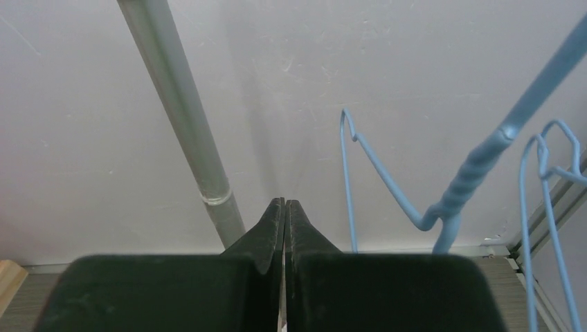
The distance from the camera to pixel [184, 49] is 0.329 m.
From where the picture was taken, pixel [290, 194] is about 0.484 m away.
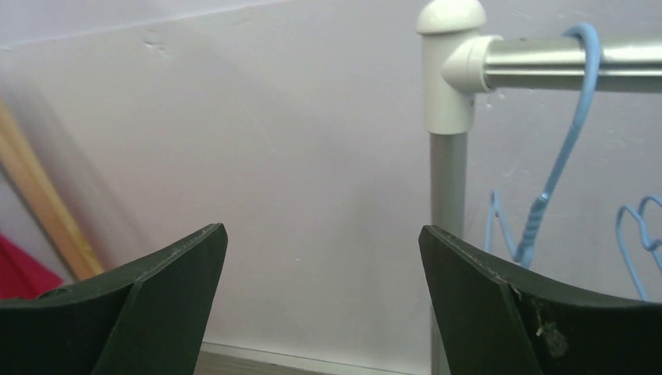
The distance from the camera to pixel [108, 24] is 0.414 m.
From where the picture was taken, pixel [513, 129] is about 0.347 m away.
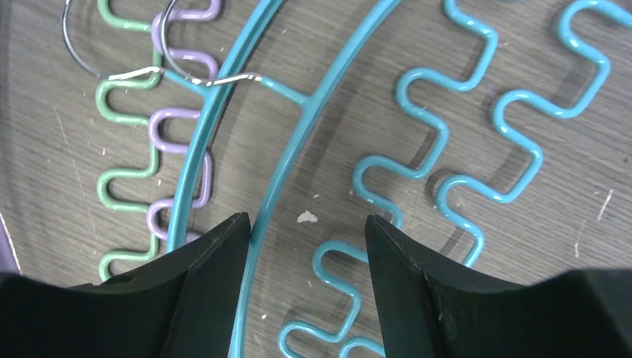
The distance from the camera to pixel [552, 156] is 0.161 m.
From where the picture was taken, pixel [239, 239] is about 0.131 m away.
